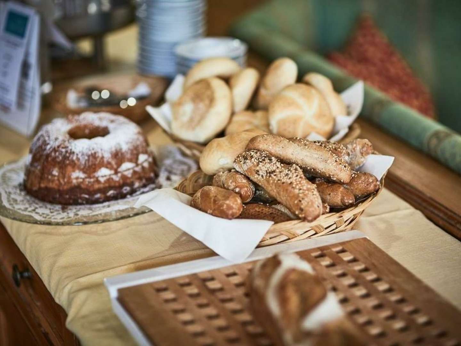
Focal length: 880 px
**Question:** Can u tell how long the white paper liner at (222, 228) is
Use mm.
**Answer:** 350 millimetres end to end.

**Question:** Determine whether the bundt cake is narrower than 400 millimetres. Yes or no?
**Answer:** yes

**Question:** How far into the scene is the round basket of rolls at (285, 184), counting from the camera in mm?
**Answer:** Somewhere near 1196 millimetres.

